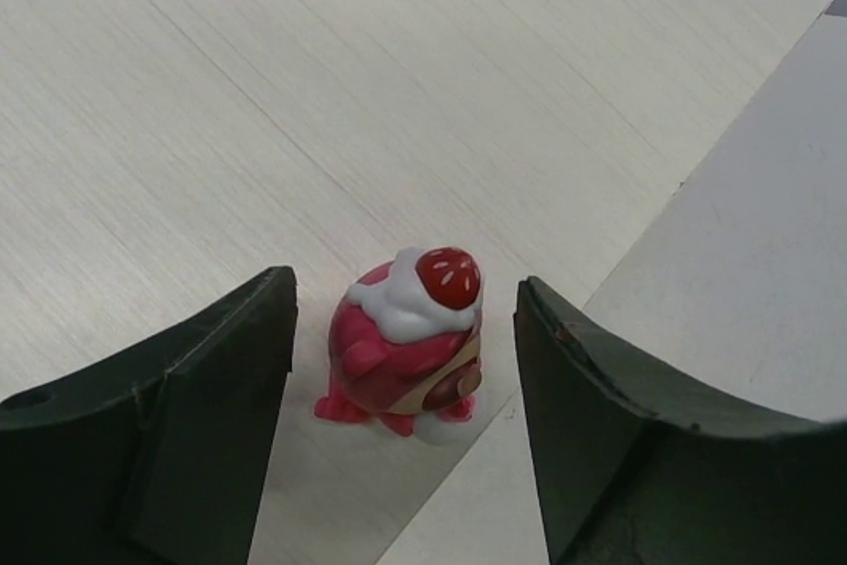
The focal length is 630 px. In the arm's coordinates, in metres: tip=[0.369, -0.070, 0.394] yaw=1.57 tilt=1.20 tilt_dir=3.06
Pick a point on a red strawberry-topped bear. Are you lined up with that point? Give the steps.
Red strawberry-topped bear: pixel (404, 334)
Spot straight below the gripper: (403, 286)
Gap right in the picture ≈ -0.002 m
Gap up in the picture ≈ -0.013 m
Picture right, in the arm's axes = (cos(yaw), sin(yaw)) = (cos(1.57), sin(1.57)) = (0.001, 1.000)
Picture up, in the arm's axes = (-sin(yaw), cos(yaw)) = (-1.000, 0.001)
Move = gap right × picture right + gap up × picture up = -0.002 × (0.001, 1.000) + (-0.013) × (-1.000, 0.001) = (0.013, -0.002) m
Goal = tip + move = (0.369, -0.070) + (0.013, -0.002) = (0.382, -0.072) m
Length of the move = √(0.013² + (-0.002)²) = 0.013 m
Lined up (within 0.02 m)? 0.013 < 0.02, so yes
